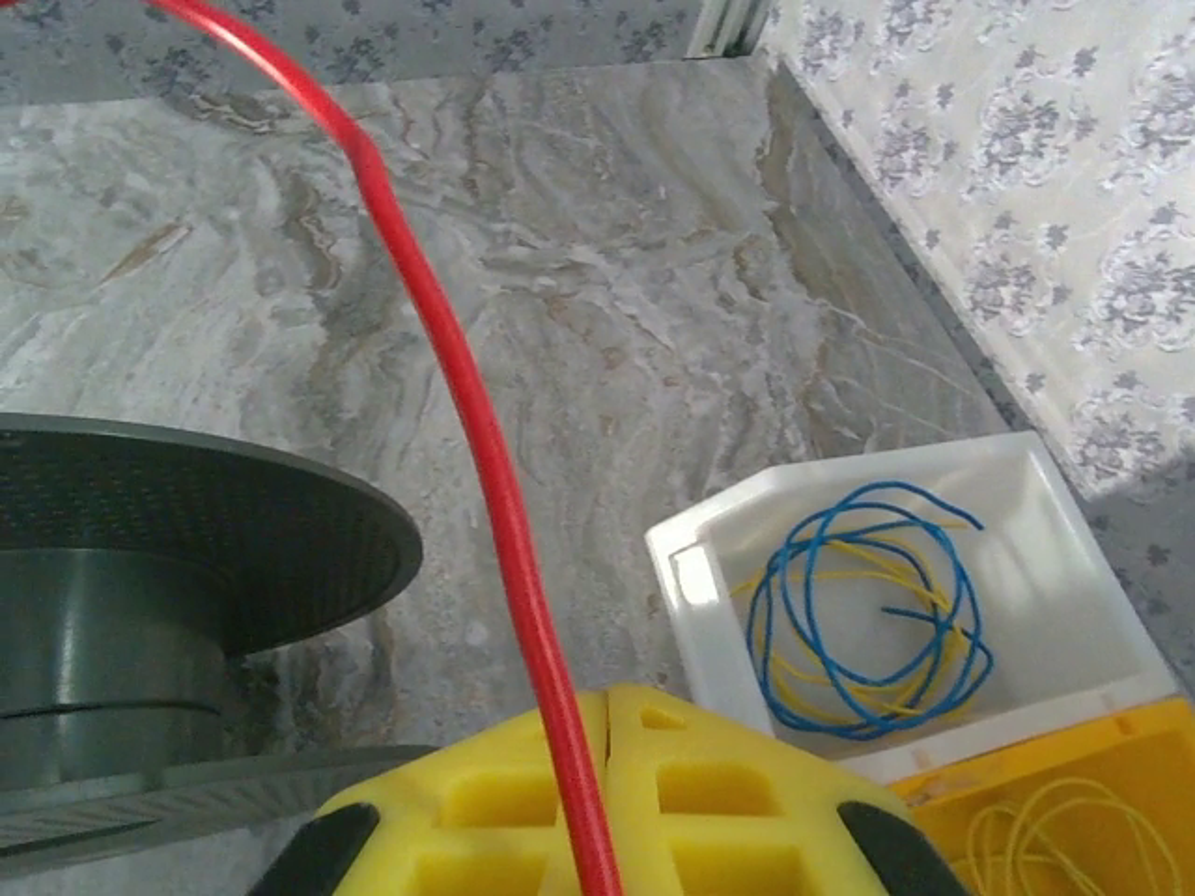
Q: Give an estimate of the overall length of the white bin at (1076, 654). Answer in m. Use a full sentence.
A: The real-world length of the white bin at (1076, 654) comes to approximately 0.19 m.
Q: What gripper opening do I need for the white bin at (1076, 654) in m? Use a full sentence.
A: The width of the white bin at (1076, 654) is 0.12 m.
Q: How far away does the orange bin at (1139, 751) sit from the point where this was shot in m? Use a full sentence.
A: The orange bin at (1139, 751) appears at a camera distance of 0.29 m.
